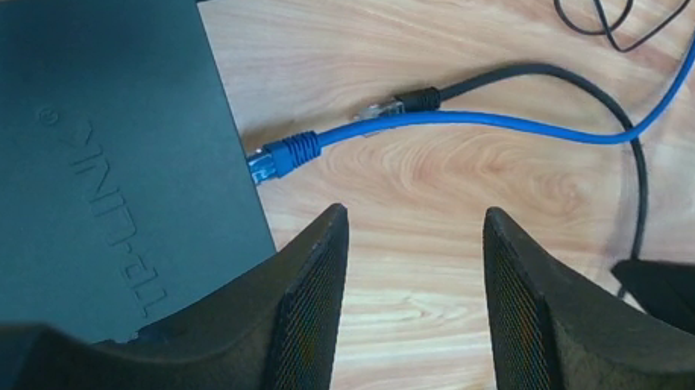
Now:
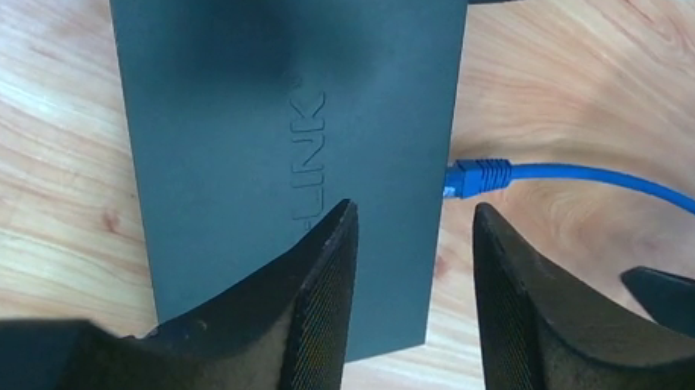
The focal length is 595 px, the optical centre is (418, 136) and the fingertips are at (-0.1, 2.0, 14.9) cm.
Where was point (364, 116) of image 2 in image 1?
[139, 130]
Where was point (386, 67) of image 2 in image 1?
[140, 80]
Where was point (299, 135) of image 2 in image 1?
[80, 166]
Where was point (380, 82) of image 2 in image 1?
[141, 96]
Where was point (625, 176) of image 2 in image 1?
[438, 113]
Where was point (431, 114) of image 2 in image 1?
[206, 111]
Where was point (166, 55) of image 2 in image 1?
out of view
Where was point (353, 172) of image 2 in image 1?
[152, 184]
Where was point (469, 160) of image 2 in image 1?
[276, 141]
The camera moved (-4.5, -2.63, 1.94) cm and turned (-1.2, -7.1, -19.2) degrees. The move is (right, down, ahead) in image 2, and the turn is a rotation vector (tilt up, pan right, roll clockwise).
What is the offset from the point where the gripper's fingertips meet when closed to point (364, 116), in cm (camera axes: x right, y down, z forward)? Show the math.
In image 1: (139, 130)
Lens distortion: small
Corrected for the turn = (139, 130) rotated by (1.2, 7.1, 19.2) degrees = (241, 43)
Disparity in x = 241 - 364 = -123 px
Pixels from centre = 241 - 418 = -177 px
Depth = (focal length * move right - pixels from centre * move ahead) / disparity = (595 * (-4.5) - (-177) * 1.94) / (-123) = (-2677.5 - (-343.38)) / (-123) = -2334.12 / (-123) = 19.0 cm
Right of the camera = (x - centre x) * depth / focal length = (364 - 418) * 19.0 / 595 = -1.7 cm
Down from the camera = (y - centre y) * depth / focal length = (116 - 136) * 19.0 / 595 = -0.6 cm
From the fingertips = (right, down, depth) - fingertips = (-1.7, -0.6, 19.0) - (-0.1, 2.0, 14.9) = (-1.6, -2.6, 4.1) cm
Is that point where the fingertips would close? no
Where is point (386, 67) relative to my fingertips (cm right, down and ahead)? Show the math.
In image 1: (140, 80)
Lens distortion: small
Corrected for the turn = (140, 80) rotated by (1.2, 7.1, 19.2) degrees = (257, -2)
Disparity in x = 257 - 386 = -129 px
Pixels from centre = 257 - 418 = -161 px
Depth = (focal length * move right - pixels from centre * move ahead) / disparity = (595 * (-4.5) - (-161) * 1.94) / (-129) = (-2677.5 - (-312.34)) / (-129) = -2365.16 / (-129) = 18.3 cm
Right of the camera = (x - centre x) * depth / focal length = (386 - 418) * 18.3 / 595 = -1.0 cm
Down from the camera = (y - centre y) * depth / focal length = (67 - 136) * 18.3 / 595 = -2.1 cm
From the fingertips = (right, down, depth) - fingertips = (-1.0, -2.1, 18.3) - (-0.1, 2.0, 14.9) = (-0.9, -4.1, 3.4) cm
Is that point where the fingertips would close? no
